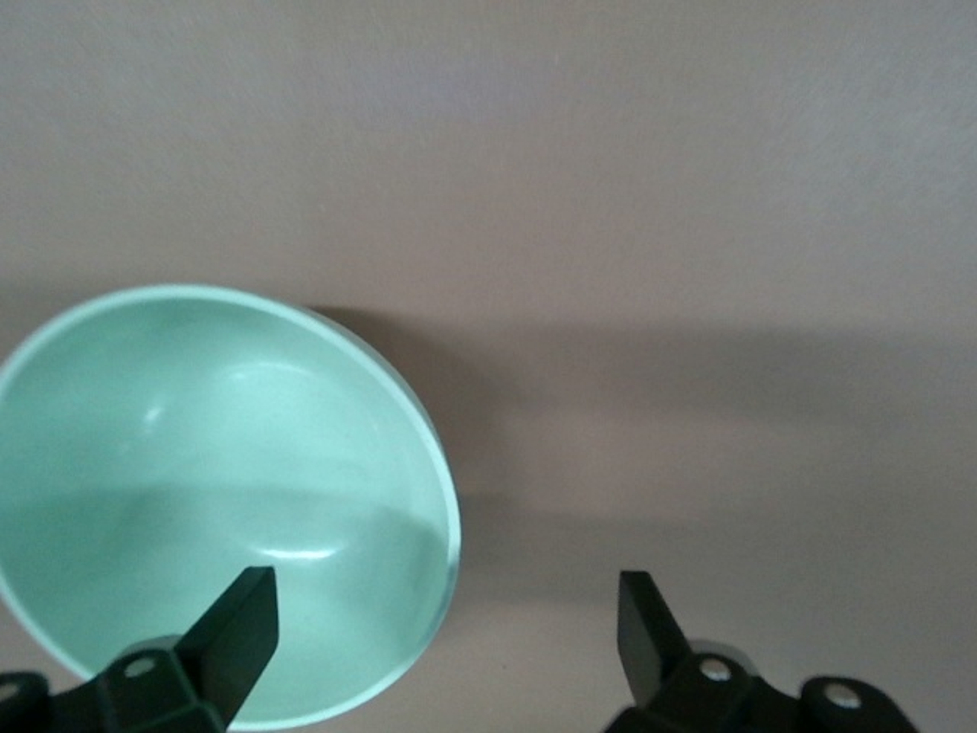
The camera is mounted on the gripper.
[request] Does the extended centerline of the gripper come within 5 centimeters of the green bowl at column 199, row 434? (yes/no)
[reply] no
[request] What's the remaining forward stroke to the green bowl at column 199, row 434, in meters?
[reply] 0.054 meters along the approach axis.
